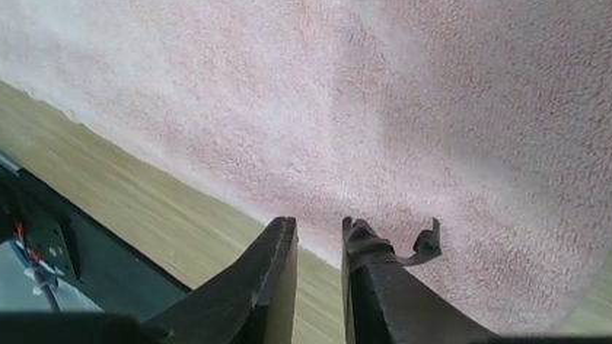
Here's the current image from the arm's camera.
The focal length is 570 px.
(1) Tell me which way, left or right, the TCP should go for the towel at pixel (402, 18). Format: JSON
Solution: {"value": "right"}
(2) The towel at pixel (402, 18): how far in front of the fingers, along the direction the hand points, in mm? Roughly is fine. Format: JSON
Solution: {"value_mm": 54}
